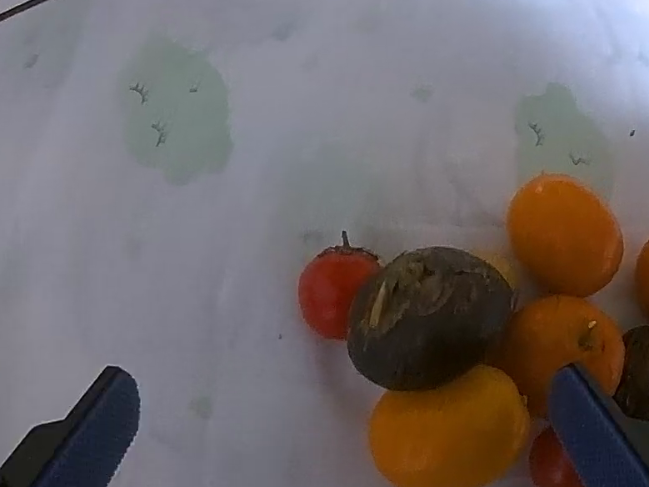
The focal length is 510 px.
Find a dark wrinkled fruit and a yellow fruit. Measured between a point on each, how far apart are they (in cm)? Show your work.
Dark wrinkled fruit: at (433, 310), depth ~ 11.4 cm
Yellow fruit: at (447, 442), depth ~ 11.5 cm
Gap in the image plane ~ 3.4 cm
Depth gap = 11.5 - 11.4 = 0.1 cm
Distance = sqrt(gap in the image plane**2 + depth gap**2) = sqrt(3.4**2 + 0.1**2) = 3.4 cm
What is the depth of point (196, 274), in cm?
16.4
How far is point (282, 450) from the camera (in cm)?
14.3
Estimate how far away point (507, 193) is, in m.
0.18
